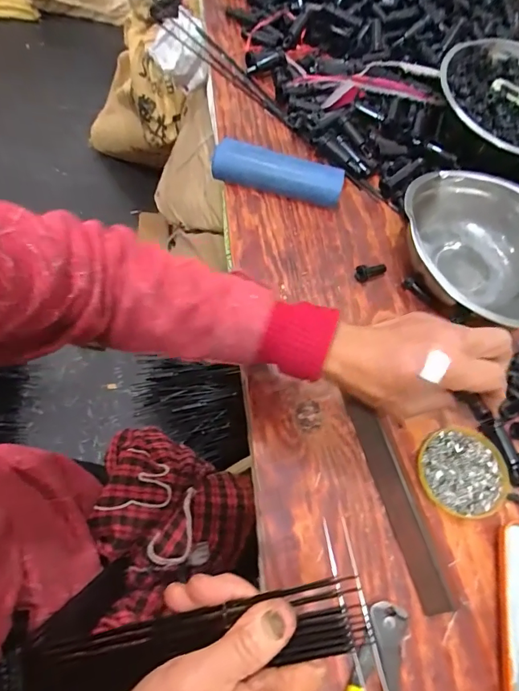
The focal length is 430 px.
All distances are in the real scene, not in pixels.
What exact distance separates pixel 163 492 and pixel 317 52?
71.8cm

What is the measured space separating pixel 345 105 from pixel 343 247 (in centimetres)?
24.1

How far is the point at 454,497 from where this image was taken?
1.251 feet

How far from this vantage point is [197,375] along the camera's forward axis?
41.27 inches

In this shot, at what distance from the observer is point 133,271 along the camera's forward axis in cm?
32.0

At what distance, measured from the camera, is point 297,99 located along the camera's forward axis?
0.626 metres

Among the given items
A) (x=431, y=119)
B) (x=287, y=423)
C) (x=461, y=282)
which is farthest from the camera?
(x=431, y=119)

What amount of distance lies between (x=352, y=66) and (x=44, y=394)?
40.96 inches

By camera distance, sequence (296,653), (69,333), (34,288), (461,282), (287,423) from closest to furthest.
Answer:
(296,653) < (34,288) < (69,333) < (287,423) < (461,282)

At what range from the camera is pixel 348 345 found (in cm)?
32.2

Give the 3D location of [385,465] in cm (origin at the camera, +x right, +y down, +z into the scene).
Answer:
(11.9, 11.2, 38.8)

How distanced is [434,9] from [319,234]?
0.467m

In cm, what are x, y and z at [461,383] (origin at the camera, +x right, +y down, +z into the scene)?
(15.1, 2.8, 30.6)

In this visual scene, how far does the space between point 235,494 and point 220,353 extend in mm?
298

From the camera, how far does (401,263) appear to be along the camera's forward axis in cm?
51.1

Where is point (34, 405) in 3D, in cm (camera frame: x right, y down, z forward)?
(-58.6, 15.9, 115.5)

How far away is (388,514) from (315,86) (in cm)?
59.6

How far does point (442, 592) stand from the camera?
0.336 m

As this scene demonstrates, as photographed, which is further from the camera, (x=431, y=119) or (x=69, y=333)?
(x=431, y=119)

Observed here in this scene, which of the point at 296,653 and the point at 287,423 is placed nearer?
the point at 296,653

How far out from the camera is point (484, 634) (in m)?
0.334

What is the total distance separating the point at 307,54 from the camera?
0.710 m

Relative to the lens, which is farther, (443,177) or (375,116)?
(375,116)
